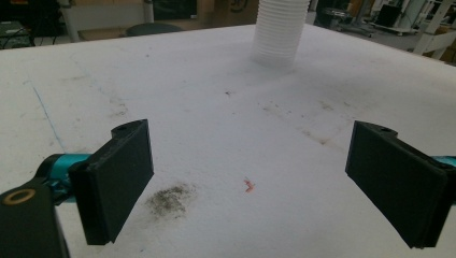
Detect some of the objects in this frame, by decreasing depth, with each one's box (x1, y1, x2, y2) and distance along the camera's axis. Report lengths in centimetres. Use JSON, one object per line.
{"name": "black chair", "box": [126, 23, 183, 37], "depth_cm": 114.1}
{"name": "white plastic cup stack", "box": [252, 0, 310, 68], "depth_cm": 32.5}

